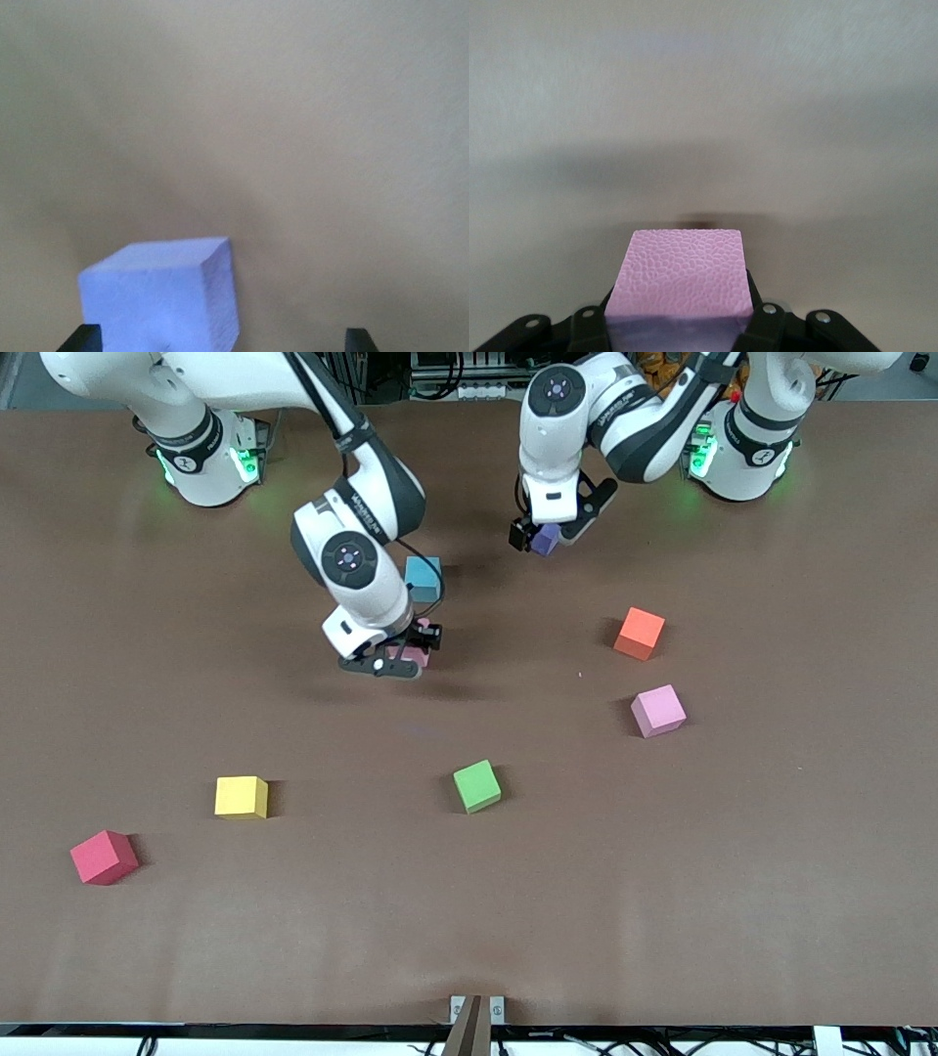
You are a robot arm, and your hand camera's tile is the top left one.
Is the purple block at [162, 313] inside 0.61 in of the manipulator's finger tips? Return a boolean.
False
